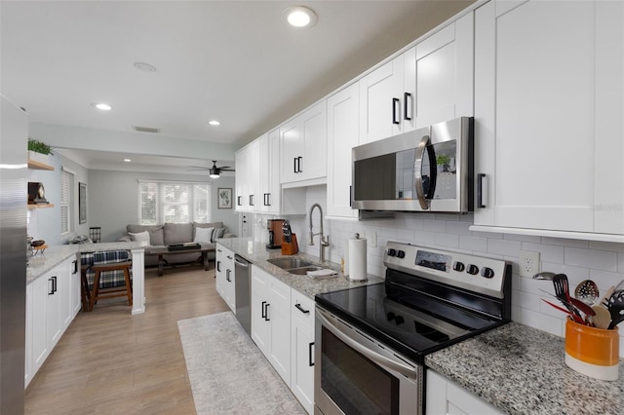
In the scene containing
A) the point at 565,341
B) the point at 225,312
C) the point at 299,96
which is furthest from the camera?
the point at 225,312

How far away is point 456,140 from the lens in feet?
3.99

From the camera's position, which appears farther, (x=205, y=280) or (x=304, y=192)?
(x=205, y=280)

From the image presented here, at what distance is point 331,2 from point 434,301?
177cm

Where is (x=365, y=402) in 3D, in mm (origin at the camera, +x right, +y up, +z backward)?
(248, -913, -1358)

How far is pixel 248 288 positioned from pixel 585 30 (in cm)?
287

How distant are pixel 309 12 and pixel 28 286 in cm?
278

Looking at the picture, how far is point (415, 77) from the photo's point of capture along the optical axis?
149cm

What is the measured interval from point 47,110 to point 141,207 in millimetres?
4553

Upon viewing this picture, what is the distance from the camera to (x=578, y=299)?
1027mm

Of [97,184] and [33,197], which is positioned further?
[97,184]

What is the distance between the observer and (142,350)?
116 inches

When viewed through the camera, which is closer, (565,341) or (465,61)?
(565,341)

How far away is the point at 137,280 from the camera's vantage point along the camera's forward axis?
398 cm

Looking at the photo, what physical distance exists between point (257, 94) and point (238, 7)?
4.24 ft

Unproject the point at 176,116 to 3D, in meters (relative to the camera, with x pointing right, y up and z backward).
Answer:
(-1.65, 1.11, -3.54)

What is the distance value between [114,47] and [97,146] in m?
2.65

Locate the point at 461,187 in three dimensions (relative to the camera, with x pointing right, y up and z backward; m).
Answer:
(0.62, 0.08, -1.21)

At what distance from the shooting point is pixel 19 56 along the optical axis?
2.14 m

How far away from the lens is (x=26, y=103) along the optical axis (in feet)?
10.1

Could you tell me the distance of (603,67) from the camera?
87 centimetres

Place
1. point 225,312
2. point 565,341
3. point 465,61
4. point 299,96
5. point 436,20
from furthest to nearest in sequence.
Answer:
1. point 225,312
2. point 299,96
3. point 436,20
4. point 465,61
5. point 565,341

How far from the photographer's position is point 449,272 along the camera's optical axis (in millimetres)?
1593
